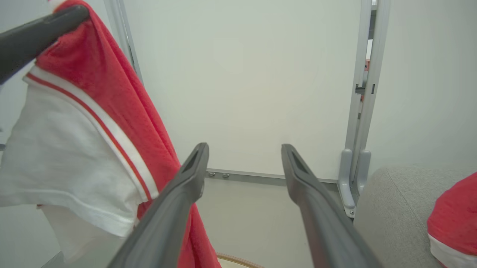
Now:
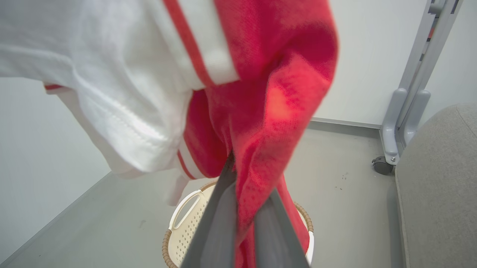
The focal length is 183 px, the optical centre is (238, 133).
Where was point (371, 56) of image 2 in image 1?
[319, 124]
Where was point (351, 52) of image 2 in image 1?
[303, 120]
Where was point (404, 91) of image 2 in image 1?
[350, 151]
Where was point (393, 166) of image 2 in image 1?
[353, 219]
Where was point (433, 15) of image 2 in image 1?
[359, 94]
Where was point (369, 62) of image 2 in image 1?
[318, 128]
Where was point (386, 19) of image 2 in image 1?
[325, 97]
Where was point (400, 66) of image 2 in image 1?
[342, 131]
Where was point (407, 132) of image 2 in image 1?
[360, 186]
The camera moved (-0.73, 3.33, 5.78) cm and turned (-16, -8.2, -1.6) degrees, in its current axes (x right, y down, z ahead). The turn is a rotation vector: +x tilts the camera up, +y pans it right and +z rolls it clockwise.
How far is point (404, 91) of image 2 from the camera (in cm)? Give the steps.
Same point in image 1: (350, 151)
Lens distortion: too large to triangulate
Estimated depth: about 59.5 cm
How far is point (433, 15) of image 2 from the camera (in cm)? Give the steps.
Same point in image 1: (359, 94)
Lens distortion: too large to triangulate
Estimated depth: about 47.1 cm
